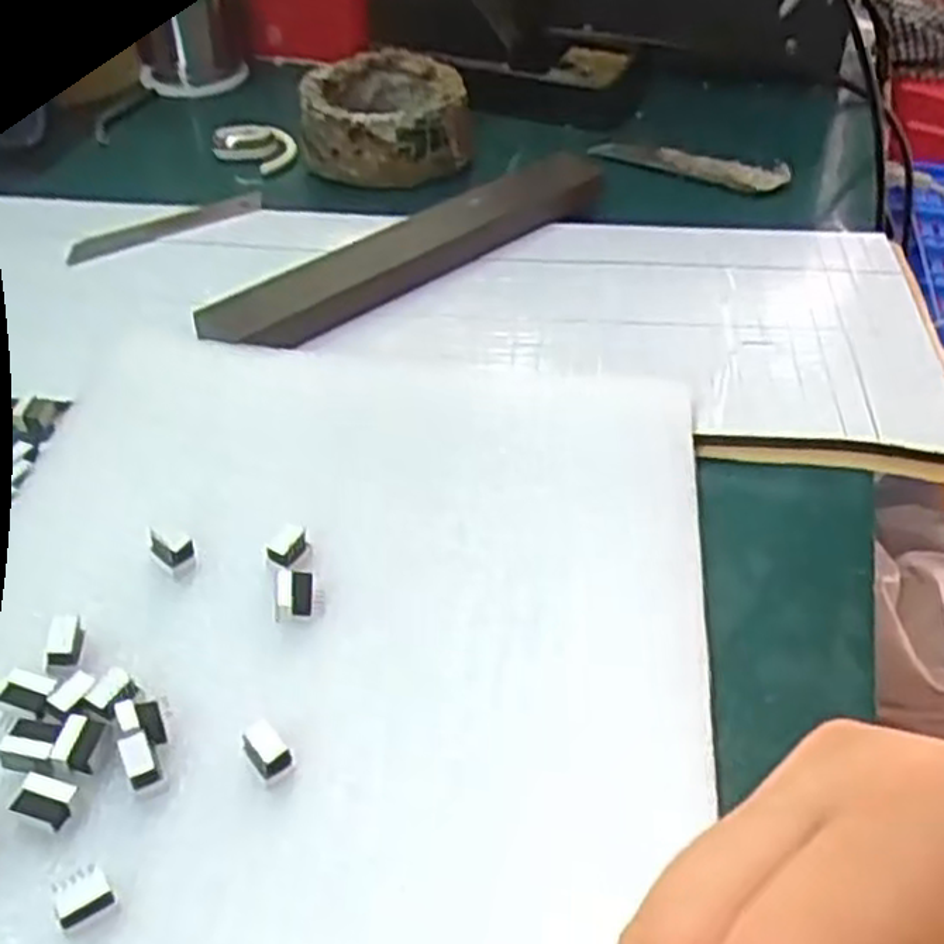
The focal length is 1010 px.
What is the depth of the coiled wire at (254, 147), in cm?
52.8
